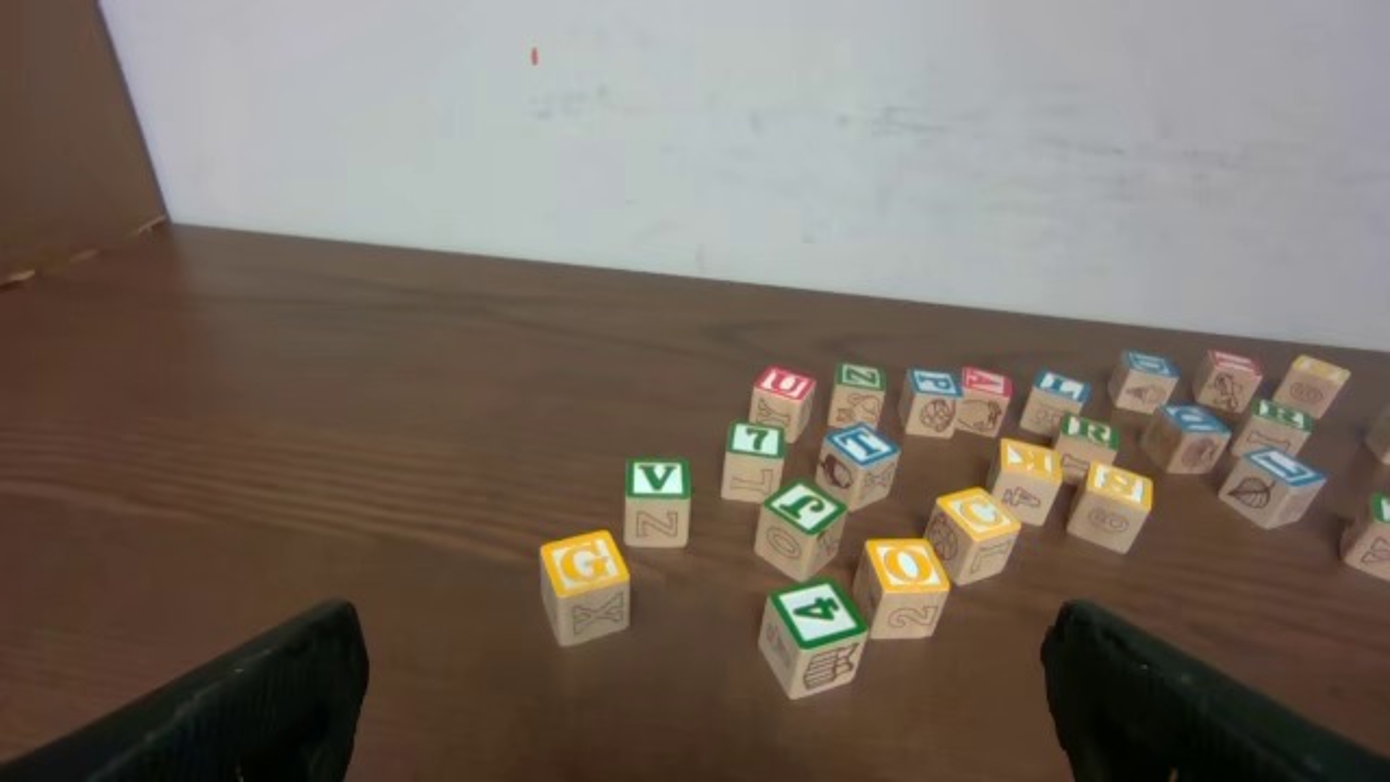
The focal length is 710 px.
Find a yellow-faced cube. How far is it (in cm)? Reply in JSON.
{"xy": [1113, 507], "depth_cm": 35.0}
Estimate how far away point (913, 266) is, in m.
0.602
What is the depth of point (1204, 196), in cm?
55.2
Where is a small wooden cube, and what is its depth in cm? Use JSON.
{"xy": [587, 578], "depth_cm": 27.8}
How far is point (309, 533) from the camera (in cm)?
32.7
